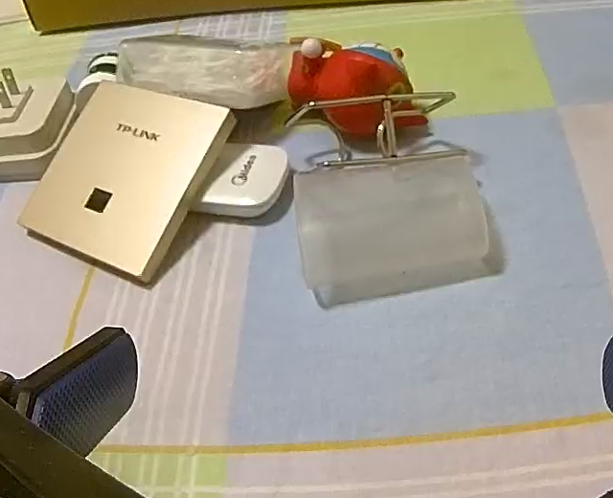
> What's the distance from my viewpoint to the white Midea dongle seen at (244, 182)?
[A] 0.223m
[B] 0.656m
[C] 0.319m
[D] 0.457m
[C]
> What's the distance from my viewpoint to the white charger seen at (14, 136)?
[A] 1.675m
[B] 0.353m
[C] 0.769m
[B]
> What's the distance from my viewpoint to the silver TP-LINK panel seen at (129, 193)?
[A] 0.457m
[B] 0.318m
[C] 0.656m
[B]
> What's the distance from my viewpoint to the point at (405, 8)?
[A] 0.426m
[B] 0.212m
[A]
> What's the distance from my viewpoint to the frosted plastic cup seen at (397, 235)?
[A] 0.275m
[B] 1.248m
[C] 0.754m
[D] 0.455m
[A]
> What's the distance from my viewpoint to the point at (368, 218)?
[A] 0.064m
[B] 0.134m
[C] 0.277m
[C]
